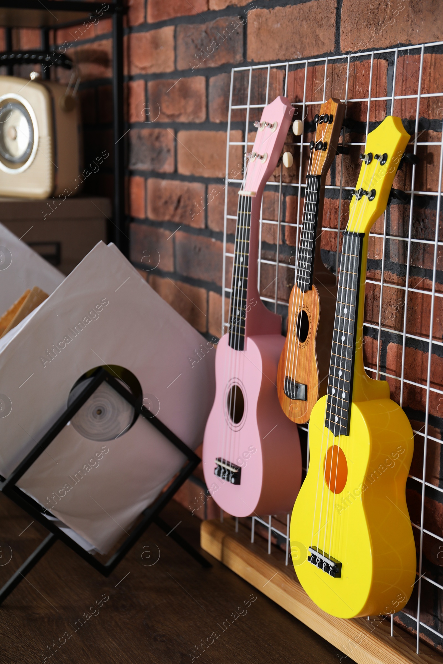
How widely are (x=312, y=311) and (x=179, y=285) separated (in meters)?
0.55

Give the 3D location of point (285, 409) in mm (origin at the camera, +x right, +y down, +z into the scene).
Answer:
(100, 121, 989)

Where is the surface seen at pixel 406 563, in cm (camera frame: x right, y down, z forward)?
(24, 31, 84)

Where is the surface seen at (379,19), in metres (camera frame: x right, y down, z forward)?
(0.22, -0.43, 0.87)

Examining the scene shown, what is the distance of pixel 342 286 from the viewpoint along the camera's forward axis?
2.76ft

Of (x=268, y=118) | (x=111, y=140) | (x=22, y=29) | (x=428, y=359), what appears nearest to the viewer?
(x=428, y=359)

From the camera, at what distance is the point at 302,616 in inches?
40.6

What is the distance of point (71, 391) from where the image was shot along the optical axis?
3.40 ft

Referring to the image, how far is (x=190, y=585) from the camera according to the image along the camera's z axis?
1144 millimetres

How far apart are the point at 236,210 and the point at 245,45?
0.29 meters

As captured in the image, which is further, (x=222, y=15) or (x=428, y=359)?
(x=222, y=15)

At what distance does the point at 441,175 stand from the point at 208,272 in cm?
61

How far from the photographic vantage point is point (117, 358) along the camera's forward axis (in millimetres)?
1029

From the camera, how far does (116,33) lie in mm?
1451

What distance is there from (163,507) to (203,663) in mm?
266

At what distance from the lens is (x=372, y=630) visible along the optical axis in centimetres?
93

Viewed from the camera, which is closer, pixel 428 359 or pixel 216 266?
pixel 428 359

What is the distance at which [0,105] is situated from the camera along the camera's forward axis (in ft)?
4.73

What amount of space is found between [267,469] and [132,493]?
24 centimetres

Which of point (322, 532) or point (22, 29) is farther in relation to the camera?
point (22, 29)

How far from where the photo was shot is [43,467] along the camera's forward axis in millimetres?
1003

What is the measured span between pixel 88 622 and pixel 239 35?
3.40 feet

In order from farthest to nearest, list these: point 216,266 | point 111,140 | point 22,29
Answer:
1. point 22,29
2. point 111,140
3. point 216,266
